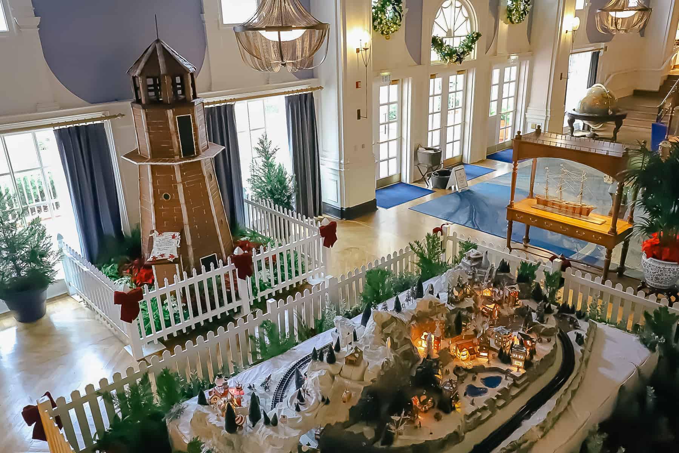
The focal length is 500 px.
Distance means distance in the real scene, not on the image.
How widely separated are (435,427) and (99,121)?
5354mm

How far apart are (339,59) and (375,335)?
5.70m

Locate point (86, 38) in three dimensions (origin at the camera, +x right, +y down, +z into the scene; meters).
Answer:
(-3.05, -2.27, 6.05)

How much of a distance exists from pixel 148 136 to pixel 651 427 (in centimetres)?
550

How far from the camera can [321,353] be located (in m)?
3.61

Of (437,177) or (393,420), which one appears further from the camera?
(437,177)

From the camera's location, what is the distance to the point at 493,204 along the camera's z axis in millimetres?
9539

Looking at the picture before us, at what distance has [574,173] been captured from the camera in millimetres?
10727

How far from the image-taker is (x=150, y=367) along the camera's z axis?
4000 millimetres

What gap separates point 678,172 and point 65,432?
6.58m

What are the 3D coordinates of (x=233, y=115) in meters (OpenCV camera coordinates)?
(-1.55, -1.63, 7.35)

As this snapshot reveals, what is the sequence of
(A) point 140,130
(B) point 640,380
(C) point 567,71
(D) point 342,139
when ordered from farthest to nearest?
(C) point 567,71 → (D) point 342,139 → (A) point 140,130 → (B) point 640,380

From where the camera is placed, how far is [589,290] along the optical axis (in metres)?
5.11

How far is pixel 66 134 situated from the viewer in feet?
19.8

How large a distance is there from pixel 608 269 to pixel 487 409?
4244mm

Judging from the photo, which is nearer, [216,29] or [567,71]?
[216,29]

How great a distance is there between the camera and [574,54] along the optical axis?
13547 millimetres

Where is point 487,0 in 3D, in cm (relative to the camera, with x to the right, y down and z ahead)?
(317, -483, 1075)

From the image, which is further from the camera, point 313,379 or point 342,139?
point 342,139

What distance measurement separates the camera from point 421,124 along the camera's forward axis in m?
10.5

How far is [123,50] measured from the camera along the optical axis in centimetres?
636

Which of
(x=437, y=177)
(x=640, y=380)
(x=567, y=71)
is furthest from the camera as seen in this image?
(x=567, y=71)

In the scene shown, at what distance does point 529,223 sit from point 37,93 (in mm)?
6655
